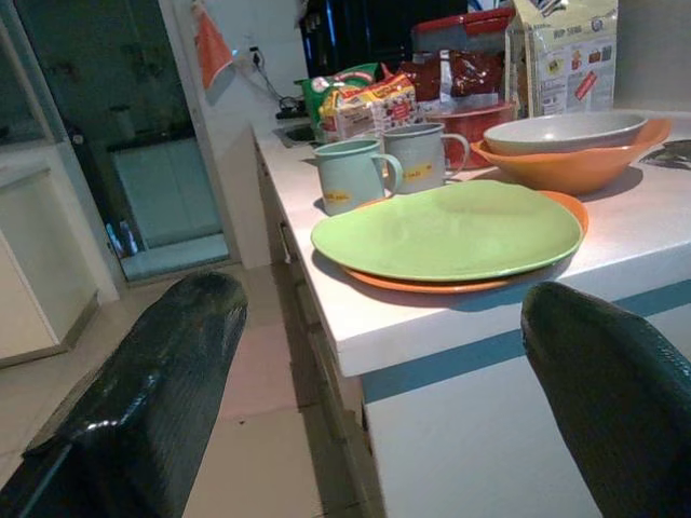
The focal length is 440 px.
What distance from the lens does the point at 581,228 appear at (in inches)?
13.55

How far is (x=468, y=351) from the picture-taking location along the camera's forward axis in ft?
1.120

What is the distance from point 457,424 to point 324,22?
758mm

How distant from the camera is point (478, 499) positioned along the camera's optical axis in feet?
1.390

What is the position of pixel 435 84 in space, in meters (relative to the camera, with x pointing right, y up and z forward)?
(0.138, 0.276, 0.677)

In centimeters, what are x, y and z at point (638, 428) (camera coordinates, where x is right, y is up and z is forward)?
(4.3, -2.5, 6.4)

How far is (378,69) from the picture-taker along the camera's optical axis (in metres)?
0.744

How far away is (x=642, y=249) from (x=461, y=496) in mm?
275

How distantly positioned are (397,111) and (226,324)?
2.094ft

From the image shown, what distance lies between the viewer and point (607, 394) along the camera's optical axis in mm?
71

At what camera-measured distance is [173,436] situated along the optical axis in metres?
0.067

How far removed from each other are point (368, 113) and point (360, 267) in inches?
15.47

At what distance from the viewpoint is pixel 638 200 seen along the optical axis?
426mm

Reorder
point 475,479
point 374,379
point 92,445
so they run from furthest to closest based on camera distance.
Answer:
point 475,479 > point 374,379 > point 92,445

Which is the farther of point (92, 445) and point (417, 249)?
point (417, 249)

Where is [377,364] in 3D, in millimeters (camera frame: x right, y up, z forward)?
(21, -71, 301)

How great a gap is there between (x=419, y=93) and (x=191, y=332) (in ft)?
2.251

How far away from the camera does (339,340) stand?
29.0cm

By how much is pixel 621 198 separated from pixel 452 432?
29.0cm

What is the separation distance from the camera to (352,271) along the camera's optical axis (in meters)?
0.350

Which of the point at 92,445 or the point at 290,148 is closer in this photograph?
the point at 92,445

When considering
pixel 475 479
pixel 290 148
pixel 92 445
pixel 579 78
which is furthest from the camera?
pixel 290 148
